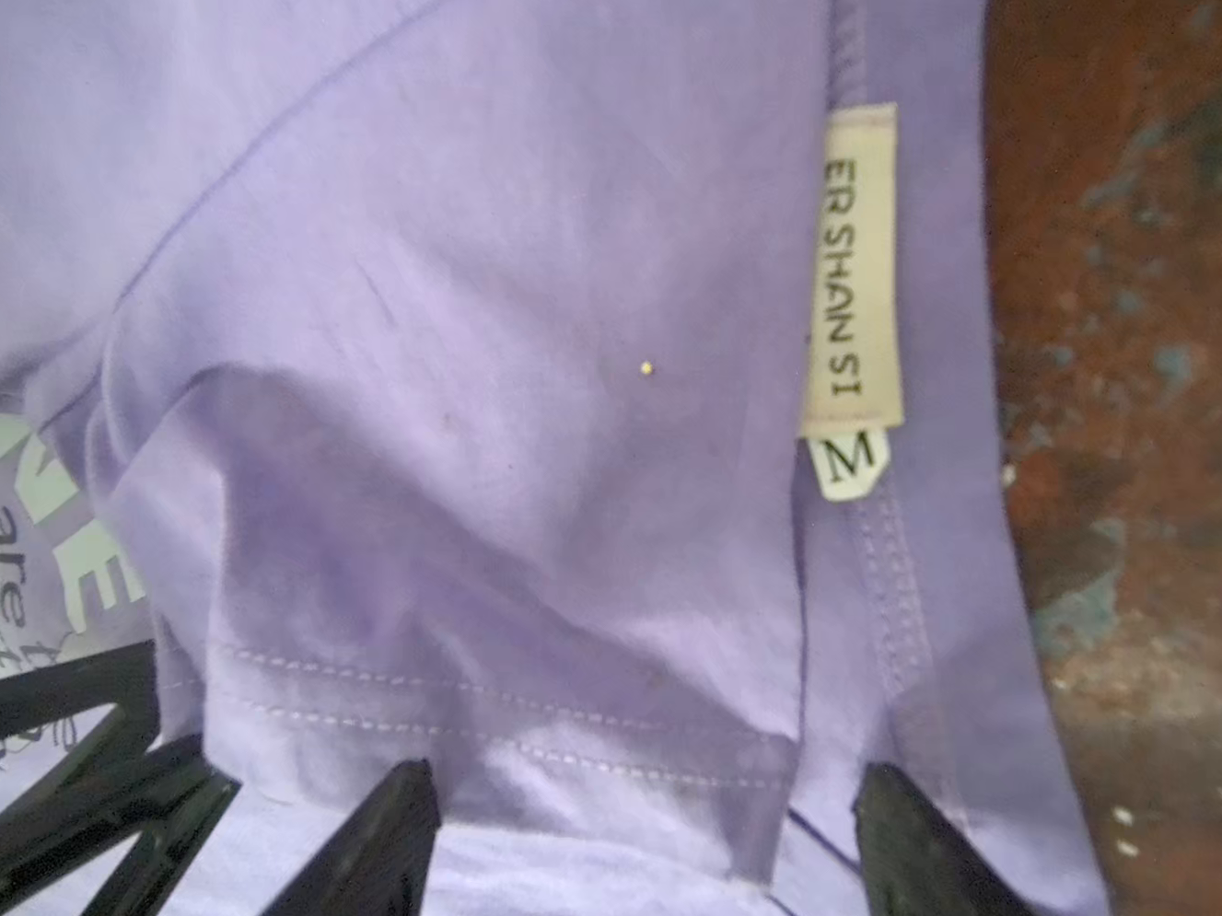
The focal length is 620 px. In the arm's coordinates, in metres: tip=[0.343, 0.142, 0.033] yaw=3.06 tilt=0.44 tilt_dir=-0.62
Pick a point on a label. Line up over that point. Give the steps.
Label: at (854, 349)
Spot straight below the gripper: (654, 744)
Gap right in the image ≈ 0.027 m
Gap up in the image ≈ 0.061 m
Image right, in the arm's axes = (cos(yaw), sin(yaw)) = (cos(3.06), sin(3.06)) = (-0.997, 0.082)
Image up, in the arm's axes = (-sin(yaw), cos(yaw)) = (-0.082, -0.997)
Move = gap right × image right + gap up × image up = 0.027 × (-0.997, 0.082) + 0.061 × (-0.082, -0.997) = (-0.032, -0.059) m
Goal = tip + move = (0.343, 0.142) + (-0.032, -0.059) = (0.311, 0.083) m
Distance to move = √((-0.032)² + (-0.059)²) = 0.067 m
Lined up before moving (within 0.02 m)? 0.067 ≥ 0.02, so no
